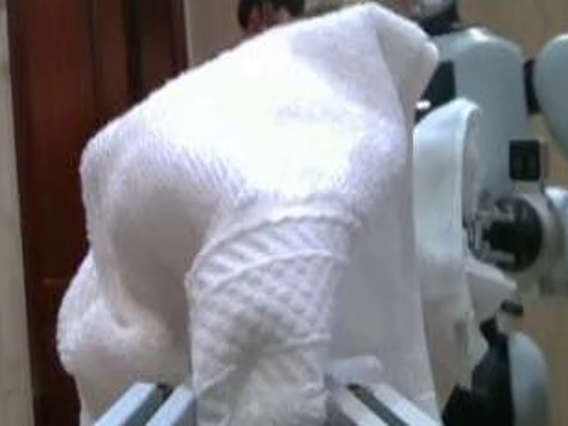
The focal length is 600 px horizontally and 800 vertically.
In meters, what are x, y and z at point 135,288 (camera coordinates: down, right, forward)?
(0.020, -0.052, 0.206)

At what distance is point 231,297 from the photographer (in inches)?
6.58

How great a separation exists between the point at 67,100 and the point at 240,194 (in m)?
2.139

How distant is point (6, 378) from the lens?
1276 millimetres

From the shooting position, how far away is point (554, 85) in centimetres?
102.4

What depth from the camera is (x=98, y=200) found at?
0.695 ft

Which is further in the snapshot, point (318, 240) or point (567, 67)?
point (567, 67)

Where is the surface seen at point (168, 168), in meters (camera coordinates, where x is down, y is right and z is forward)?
(-0.011, -0.037, 0.188)

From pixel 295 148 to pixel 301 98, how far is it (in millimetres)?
17

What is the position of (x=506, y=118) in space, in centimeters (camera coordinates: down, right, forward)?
(-12.1, 37.0, 104.2)

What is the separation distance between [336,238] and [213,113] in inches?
2.08

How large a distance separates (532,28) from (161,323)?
9.217 ft

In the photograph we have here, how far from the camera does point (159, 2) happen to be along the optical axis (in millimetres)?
2006

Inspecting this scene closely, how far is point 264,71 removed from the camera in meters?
0.203

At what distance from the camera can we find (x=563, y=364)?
8.571ft

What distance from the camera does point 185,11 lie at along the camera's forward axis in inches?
82.26

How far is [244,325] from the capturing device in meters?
0.166

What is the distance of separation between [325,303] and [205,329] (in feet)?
0.110
